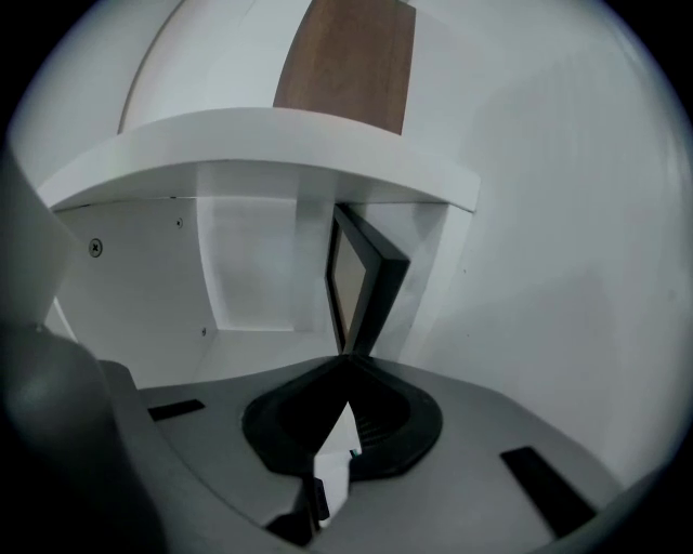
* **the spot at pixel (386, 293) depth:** 99 millimeters
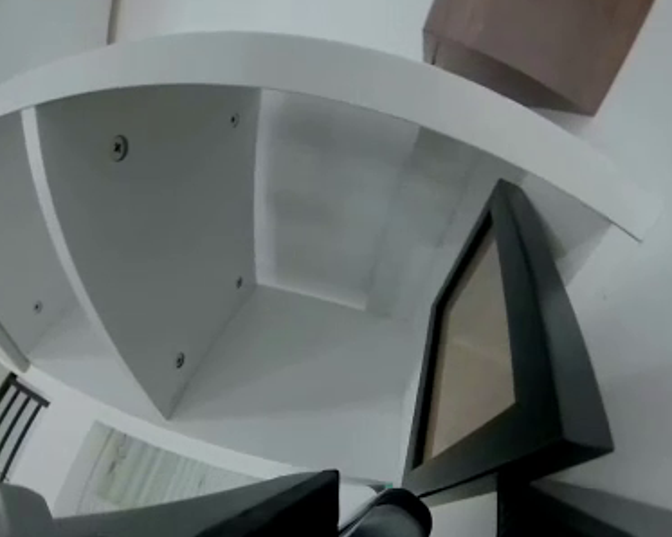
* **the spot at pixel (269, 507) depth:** 51 millimeters
